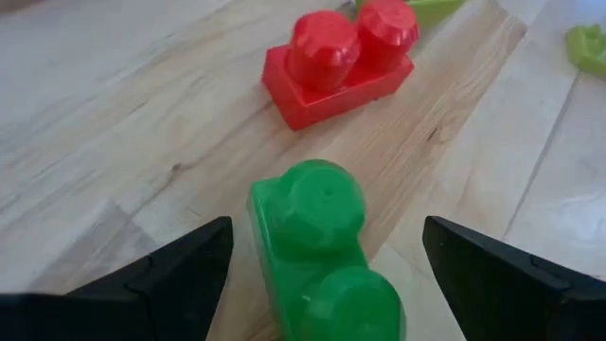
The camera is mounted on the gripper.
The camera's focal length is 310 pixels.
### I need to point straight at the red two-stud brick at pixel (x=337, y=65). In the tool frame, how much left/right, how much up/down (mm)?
right 2 mm, then up 54 mm

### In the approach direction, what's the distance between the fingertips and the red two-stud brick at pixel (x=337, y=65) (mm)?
21 mm

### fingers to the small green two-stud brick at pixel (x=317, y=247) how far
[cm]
2.5 cm

